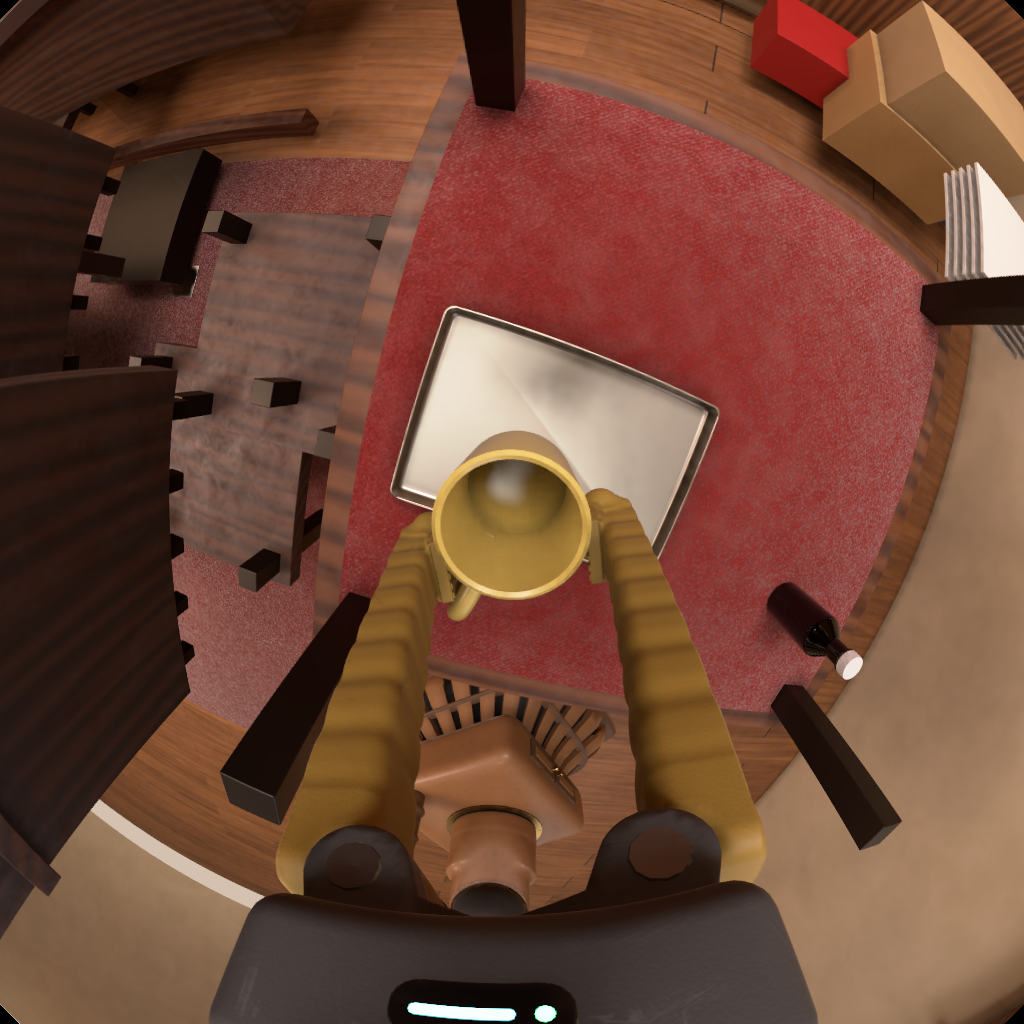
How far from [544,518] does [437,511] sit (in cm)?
8.9

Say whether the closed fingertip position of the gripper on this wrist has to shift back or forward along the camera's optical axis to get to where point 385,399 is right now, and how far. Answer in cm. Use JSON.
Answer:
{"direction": "forward", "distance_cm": 23.1}

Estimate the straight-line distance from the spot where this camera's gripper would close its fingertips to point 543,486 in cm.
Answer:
3.7

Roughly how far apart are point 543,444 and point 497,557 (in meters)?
0.064

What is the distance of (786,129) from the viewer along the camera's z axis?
85.9 centimetres

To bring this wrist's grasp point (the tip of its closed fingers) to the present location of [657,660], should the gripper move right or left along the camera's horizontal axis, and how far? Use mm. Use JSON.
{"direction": "right", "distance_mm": 31}

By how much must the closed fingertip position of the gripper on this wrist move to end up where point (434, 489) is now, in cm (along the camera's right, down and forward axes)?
(-9.3, -4.1, 25.8)

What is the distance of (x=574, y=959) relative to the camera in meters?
0.026

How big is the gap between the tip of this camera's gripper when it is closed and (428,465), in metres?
0.277

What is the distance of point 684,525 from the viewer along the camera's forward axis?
501 mm

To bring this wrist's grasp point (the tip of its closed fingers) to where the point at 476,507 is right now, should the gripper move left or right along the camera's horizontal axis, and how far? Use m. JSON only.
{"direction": "left", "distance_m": 0.024}

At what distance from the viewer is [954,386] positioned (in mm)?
1088

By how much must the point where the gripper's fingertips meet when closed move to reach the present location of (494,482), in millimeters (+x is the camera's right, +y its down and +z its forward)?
(-13, -32, 17)

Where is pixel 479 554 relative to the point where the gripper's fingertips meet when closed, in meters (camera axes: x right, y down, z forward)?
(-0.020, 0.007, -0.014)

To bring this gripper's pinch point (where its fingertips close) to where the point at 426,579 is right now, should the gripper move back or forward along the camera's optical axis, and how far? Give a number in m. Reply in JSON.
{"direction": "back", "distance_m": 0.049}

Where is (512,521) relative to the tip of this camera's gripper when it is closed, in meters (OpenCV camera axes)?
(-0.003, -0.009, 0.024)

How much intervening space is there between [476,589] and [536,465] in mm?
86

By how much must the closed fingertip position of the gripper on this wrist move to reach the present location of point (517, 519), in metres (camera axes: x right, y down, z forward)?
(0.000, -0.010, 0.023)

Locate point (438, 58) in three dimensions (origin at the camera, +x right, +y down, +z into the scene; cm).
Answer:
(-24.7, -152.2, 83.9)

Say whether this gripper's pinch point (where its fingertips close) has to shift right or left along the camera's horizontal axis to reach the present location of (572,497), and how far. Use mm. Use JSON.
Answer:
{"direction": "right", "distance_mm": 28}
